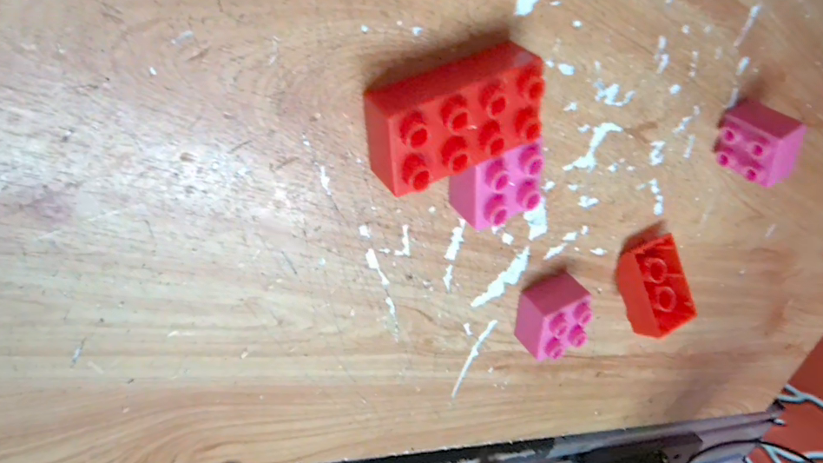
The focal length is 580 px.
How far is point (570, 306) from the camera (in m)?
0.29
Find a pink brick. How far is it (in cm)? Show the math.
Pixel: (556, 304)
Opposite edges: (517, 336), (591, 299)
Size in the image = √((591 − 517)² + (336 − 299)²) = 83 px
Physical size ≈ 4.1 cm
Distance from the camera = focal length × physical size / size in the image = 580 × 4.1 / 83 = 28.7 cm
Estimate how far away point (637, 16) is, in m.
0.24
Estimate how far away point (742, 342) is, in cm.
49.6
